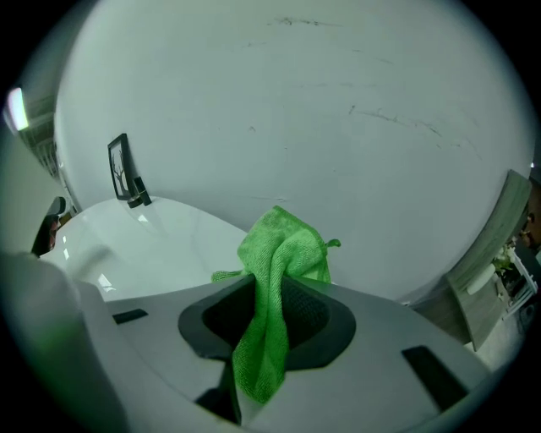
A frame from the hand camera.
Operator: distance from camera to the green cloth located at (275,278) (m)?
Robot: 0.098 m
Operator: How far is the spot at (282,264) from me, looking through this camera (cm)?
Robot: 10.3 cm
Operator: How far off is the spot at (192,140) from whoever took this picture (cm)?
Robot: 20.0 cm
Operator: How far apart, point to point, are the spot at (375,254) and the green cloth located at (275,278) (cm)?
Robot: 30.6 cm
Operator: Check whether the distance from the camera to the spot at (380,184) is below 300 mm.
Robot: yes
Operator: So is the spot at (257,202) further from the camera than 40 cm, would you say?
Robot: no
